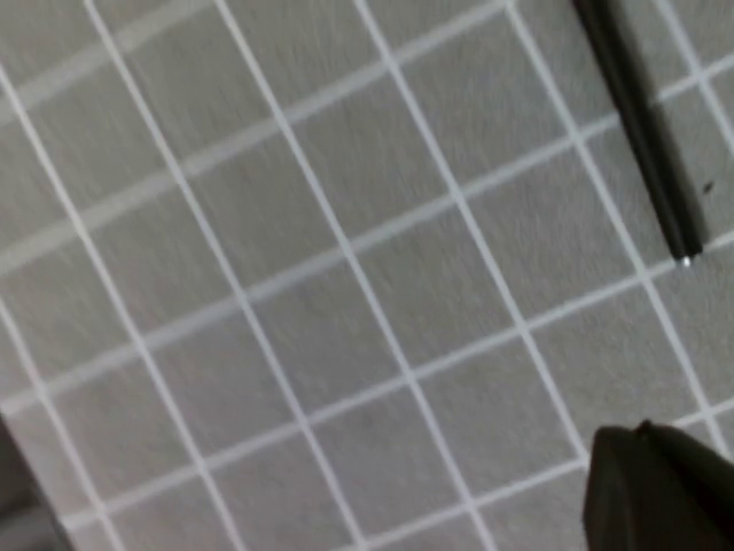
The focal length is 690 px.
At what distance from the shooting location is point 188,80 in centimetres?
21.0

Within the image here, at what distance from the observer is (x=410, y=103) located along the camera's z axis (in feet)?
0.68

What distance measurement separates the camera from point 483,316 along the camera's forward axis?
0.21 meters

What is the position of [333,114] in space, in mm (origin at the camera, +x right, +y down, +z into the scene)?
(-10, -53, 208)

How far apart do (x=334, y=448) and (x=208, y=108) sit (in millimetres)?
110

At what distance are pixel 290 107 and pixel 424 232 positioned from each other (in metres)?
0.06

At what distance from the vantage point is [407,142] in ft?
0.68

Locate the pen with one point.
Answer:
(638, 125)

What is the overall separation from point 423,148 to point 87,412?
5.14 inches

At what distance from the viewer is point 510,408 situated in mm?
212

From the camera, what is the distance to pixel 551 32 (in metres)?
0.20

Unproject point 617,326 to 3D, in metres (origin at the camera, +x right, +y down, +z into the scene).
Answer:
(0.075, 0.011, 0.210)

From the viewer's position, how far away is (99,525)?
216 millimetres

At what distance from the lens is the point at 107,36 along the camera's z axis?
8.12 inches

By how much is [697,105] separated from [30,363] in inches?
8.32
